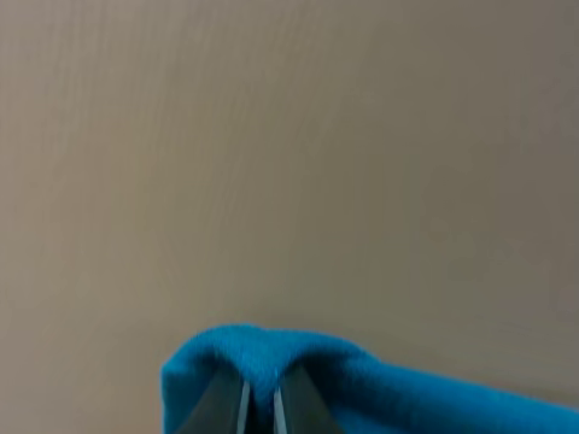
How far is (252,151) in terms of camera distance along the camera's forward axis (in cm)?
29.2

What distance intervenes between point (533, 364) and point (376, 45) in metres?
0.342

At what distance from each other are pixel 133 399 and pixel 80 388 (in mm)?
57

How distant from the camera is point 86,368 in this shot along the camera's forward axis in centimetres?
38.6

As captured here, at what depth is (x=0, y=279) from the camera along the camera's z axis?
326mm

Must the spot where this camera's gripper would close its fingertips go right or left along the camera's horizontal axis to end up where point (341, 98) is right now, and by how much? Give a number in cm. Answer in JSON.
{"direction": "right", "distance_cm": 4.4}

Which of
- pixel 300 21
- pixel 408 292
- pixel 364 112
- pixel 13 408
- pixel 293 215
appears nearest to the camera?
pixel 300 21

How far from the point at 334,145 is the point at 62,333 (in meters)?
0.310

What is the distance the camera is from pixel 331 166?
304mm

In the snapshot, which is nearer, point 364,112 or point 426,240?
point 364,112

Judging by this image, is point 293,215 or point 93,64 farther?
point 293,215

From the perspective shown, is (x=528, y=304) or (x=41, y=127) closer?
(x=41, y=127)

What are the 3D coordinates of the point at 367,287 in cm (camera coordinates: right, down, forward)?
(6.9, 6.3, 35.6)

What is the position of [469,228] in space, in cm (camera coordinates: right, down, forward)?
(15.1, 1.0, 33.7)

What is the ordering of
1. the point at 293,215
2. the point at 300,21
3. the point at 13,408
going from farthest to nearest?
the point at 13,408 → the point at 293,215 → the point at 300,21

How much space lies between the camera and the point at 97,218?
0.306 meters

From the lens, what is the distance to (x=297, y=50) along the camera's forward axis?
0.271m

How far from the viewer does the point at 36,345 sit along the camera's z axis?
367 millimetres

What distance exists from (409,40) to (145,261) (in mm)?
266

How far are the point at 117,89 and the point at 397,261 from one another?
262 mm

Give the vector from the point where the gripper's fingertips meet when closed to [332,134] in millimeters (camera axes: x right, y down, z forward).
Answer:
(38, -95, 199)

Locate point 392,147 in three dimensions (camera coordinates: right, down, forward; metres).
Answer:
(0.077, -0.052, 0.300)

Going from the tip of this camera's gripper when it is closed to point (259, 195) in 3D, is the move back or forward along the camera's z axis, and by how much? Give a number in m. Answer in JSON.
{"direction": "forward", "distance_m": 0.214}

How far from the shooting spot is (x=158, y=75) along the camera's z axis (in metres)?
0.270

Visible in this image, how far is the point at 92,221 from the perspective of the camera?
30.7 centimetres

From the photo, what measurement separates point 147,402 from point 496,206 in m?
0.390

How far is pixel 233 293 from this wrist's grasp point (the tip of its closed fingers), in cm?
26.5
